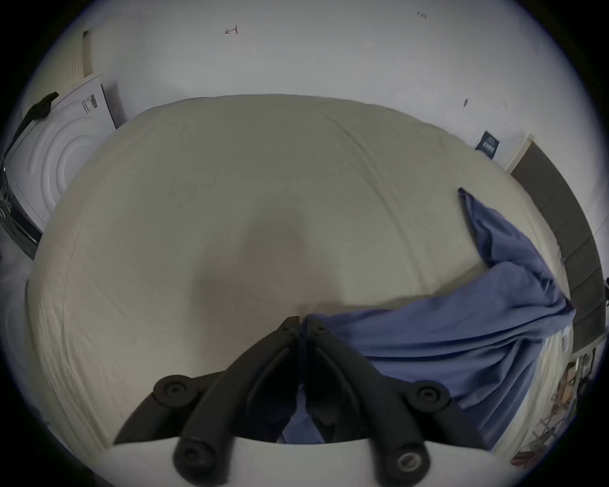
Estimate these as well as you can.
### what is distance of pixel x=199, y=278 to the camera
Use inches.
4.5 in

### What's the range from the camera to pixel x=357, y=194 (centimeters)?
17.5 cm

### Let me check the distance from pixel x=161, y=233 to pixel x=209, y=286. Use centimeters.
7.4 cm

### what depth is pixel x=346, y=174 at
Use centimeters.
19.0 cm

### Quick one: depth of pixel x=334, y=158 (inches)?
8.1 in

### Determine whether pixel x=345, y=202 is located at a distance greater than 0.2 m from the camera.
nope

